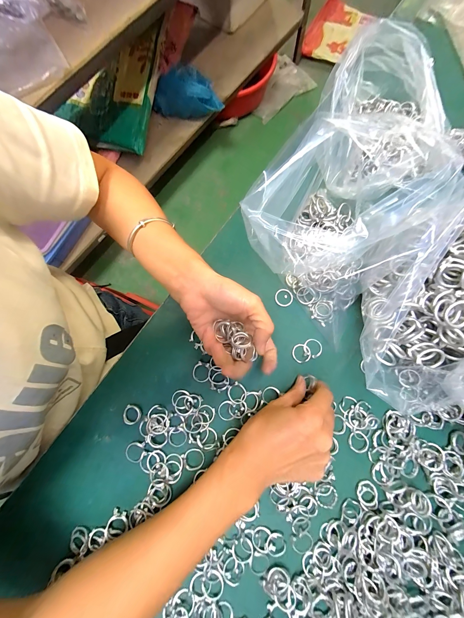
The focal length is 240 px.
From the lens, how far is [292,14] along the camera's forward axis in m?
1.083

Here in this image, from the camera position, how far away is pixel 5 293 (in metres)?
0.176

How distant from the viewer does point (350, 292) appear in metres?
0.294

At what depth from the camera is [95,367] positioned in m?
0.320

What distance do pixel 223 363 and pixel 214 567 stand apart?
0.712 feet

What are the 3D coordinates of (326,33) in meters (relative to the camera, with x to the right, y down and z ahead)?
(0.530, -1.541, 1.349)

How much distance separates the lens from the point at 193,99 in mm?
879

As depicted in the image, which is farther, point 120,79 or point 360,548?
point 120,79

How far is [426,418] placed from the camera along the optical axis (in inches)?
10.71

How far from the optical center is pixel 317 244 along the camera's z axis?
0.297 m

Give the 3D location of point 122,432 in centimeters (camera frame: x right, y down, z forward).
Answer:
(-12.3, 13.9, 27.3)

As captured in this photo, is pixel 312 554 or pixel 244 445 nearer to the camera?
pixel 244 445

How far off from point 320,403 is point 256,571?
0.191 meters

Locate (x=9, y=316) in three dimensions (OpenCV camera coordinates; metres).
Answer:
(-0.163, 0.005, 0.177)

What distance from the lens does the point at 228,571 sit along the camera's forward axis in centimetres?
24.7

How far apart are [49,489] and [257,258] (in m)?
0.363

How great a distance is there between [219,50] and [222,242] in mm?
1301

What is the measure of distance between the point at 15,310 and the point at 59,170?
0.138 metres

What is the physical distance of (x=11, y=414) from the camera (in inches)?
7.25

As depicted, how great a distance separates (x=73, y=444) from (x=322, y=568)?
0.964 feet

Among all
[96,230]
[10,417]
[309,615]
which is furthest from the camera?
[96,230]

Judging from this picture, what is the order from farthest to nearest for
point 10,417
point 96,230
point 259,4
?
point 259,4
point 96,230
point 10,417
